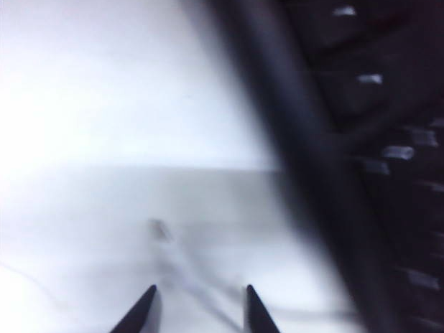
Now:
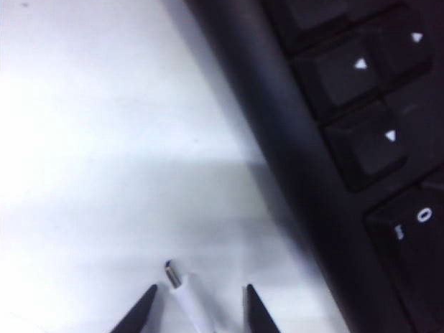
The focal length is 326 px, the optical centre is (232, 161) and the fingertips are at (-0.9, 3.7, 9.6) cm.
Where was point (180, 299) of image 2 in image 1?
[171, 253]
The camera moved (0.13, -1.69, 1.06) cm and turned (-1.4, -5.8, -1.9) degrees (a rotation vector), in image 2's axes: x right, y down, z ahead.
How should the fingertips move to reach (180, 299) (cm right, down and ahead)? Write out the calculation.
Match in image 1: (171, 253)
Lens distortion: small
Corrected for the turn = (171, 253) rotated by (1.4, 5.8, 1.9) degrees = (202, 242)
Shift in y = 242 - 299 = -57 px
Pixels from centre = 242 - 161 = 81 px
Depth = (focal length * move down - pixels from centre * move ahead) / shift = (326 * (-1.69) - 81 * 1.06) / (-57) = (-550.94 - 85.86) / (-57) = -636.8 / (-57) = 11.2 cm
Right of the camera = (x - centre x) * depth / focal length = (180 - 232) * 11.2 / 326 = -1.8 cm
Down from the camera = (y - centre y) * depth / focal length = (299 - 161) * 11.2 / 326 = 4.7 cm
Offset = (right, down, depth) - fingertips = (-1.8, 4.7, 11.2) - (-0.9, 3.7, 9.6) = (-0.9, 1.0, 1.6) cm
Is that point where the fingertips would close? maybe
